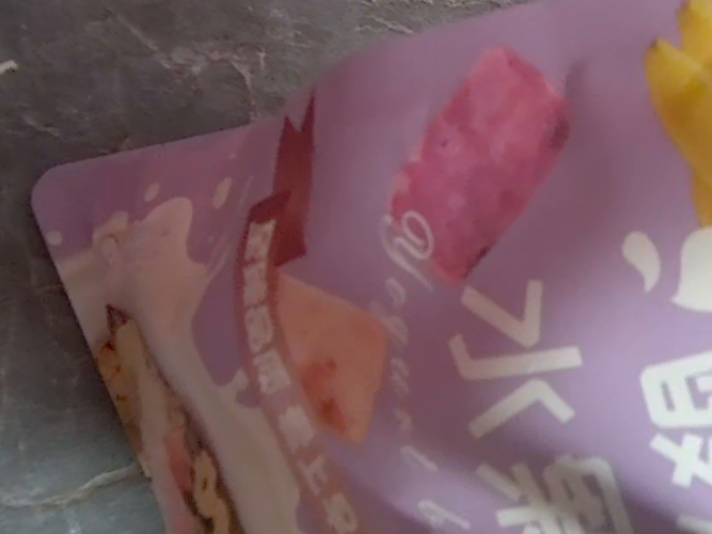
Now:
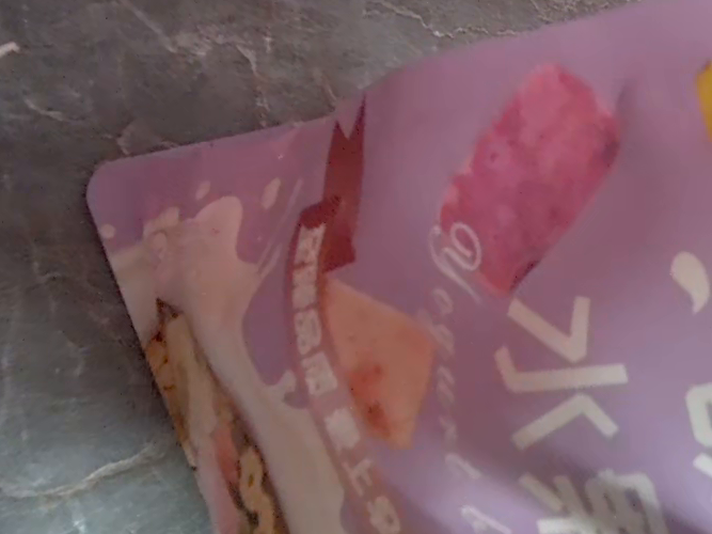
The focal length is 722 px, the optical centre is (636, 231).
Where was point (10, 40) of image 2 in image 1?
[9, 57]
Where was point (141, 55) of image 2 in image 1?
[137, 71]
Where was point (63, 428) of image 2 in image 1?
[59, 438]
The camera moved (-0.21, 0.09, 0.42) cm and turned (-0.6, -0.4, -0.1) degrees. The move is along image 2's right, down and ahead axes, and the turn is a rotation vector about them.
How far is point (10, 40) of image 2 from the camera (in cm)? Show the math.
Match in image 1: (9, 57)
Lens distortion: small, but non-square pixels can throw off triangulation
Depth: about 15.2 cm
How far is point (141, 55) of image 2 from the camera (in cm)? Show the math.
Match in image 1: (137, 71)
Lens distortion: small, but non-square pixels can throw off triangulation
Depth: about 17.2 cm
